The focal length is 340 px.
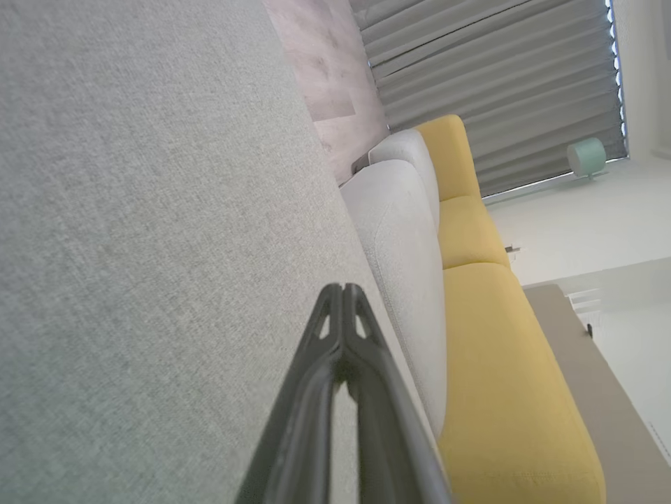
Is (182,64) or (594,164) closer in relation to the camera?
(182,64)

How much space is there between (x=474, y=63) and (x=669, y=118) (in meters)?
1.677

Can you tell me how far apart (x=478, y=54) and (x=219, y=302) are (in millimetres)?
3616

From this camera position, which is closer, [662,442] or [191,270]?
[191,270]

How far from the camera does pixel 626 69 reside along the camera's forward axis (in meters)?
2.797

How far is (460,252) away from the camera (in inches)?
69.98

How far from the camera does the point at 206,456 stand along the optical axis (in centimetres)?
14.3

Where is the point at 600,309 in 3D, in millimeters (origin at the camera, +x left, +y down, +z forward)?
(-1426, 310, 1778)

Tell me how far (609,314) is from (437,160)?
1.531m

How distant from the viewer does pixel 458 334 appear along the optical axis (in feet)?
3.901

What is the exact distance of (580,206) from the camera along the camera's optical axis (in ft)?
8.192

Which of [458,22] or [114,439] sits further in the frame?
[458,22]

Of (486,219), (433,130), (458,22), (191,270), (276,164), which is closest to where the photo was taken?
(191,270)

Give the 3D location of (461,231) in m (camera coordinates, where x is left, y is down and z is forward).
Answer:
(-0.747, -0.122, 2.022)

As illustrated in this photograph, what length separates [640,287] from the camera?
5.533ft

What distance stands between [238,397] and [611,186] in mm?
3345

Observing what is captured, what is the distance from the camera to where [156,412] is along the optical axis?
12.9 centimetres

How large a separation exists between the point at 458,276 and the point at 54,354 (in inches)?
63.90

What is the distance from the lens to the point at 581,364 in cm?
125.7

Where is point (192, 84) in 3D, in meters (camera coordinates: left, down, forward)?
(0.083, -0.097, 0.200)

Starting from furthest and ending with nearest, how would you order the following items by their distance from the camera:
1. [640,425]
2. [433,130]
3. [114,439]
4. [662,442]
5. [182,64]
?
[433,130] → [662,442] → [640,425] → [182,64] → [114,439]

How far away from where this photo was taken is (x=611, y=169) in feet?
9.744

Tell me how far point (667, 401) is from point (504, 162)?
8.406ft
